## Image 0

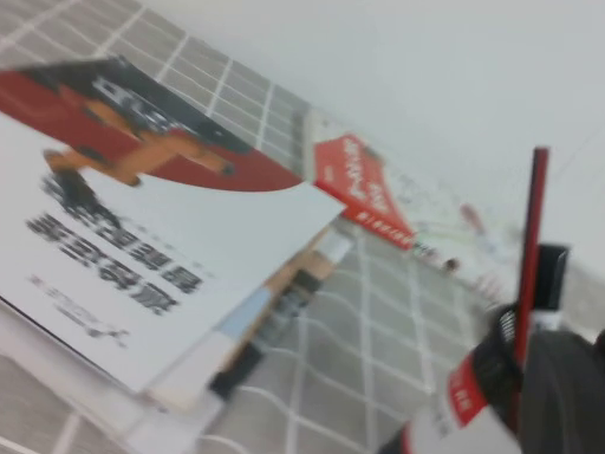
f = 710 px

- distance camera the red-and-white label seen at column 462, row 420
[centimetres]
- Approximately 30.2 cm
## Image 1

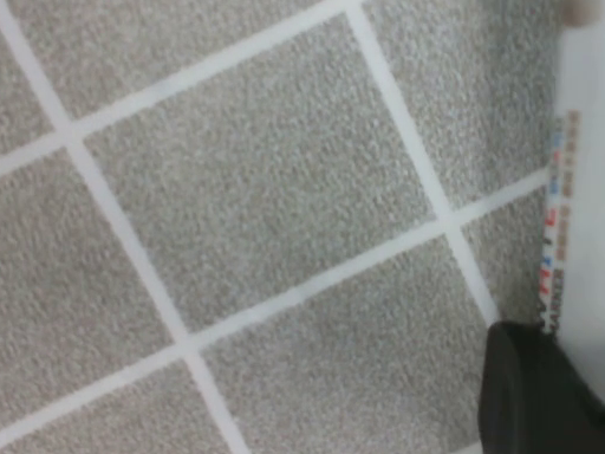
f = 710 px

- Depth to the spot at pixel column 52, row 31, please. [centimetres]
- Approximately 11.0 cm
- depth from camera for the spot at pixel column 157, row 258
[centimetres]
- Approximately 11.6 cm
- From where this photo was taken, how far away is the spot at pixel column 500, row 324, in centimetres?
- Approximately 11.8 cm
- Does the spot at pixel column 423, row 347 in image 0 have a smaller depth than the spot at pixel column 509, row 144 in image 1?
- Nope
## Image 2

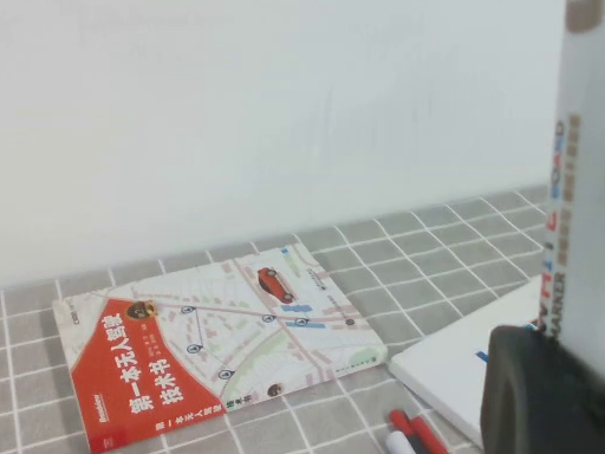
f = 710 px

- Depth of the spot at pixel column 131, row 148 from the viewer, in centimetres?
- Approximately 66.4 cm
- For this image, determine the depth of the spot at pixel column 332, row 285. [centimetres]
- Approximately 66.5 cm
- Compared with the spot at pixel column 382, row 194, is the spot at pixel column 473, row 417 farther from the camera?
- Nope
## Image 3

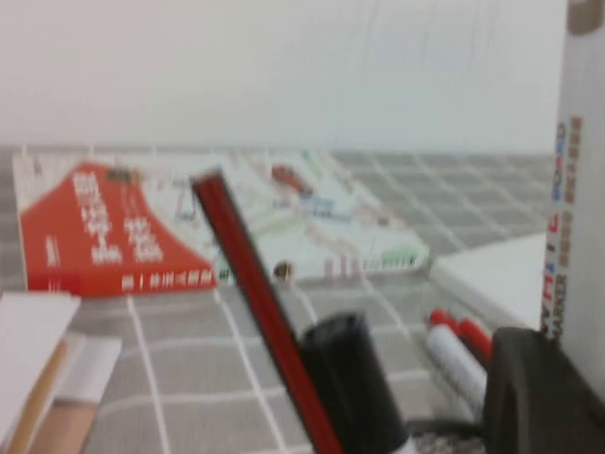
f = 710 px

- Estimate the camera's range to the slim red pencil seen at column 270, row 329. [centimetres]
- Approximately 14.7 cm
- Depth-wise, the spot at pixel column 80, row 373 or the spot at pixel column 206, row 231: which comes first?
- The spot at pixel column 80, row 373
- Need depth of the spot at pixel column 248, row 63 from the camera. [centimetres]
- Approximately 60.2 cm
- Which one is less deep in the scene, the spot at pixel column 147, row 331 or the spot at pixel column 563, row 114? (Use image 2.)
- The spot at pixel column 563, row 114
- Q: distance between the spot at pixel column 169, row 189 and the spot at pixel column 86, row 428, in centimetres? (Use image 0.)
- Approximately 17.7 cm
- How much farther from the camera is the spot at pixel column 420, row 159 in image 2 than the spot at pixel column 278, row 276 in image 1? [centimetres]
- 67.8 cm
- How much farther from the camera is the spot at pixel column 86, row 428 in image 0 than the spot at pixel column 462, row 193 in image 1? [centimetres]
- 15.9 cm
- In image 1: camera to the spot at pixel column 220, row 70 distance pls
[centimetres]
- Approximately 11.2 cm
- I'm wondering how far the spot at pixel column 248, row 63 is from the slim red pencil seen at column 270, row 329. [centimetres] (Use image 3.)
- Approximately 48.2 cm
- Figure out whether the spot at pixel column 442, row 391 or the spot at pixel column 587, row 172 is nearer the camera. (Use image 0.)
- The spot at pixel column 442, row 391
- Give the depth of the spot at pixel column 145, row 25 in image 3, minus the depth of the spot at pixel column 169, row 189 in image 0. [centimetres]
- 14.0 cm
